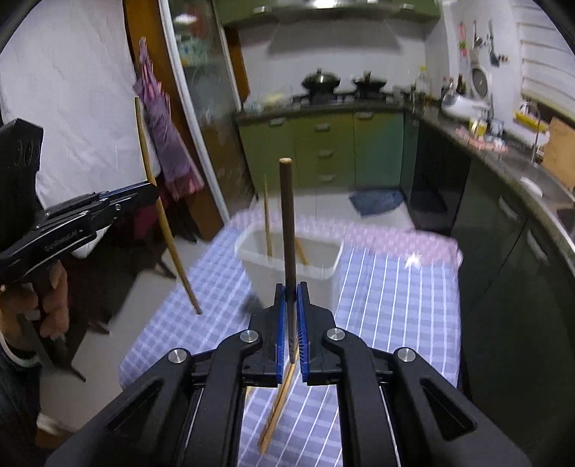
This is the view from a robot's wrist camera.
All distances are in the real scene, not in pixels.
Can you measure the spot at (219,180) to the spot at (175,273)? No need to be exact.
approximately 0.8 m

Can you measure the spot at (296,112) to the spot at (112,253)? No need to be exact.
approximately 1.8 m

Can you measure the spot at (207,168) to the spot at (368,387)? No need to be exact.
approximately 1.4 m

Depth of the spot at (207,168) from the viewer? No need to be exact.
approximately 1.2 m

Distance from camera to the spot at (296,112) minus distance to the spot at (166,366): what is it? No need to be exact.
approximately 1.4 m

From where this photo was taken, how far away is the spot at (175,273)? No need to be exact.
approximately 1.5 m

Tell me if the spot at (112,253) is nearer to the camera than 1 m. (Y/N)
N

